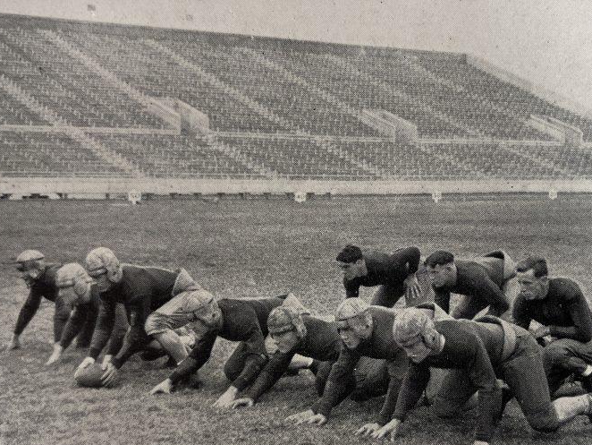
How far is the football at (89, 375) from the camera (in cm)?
692.2
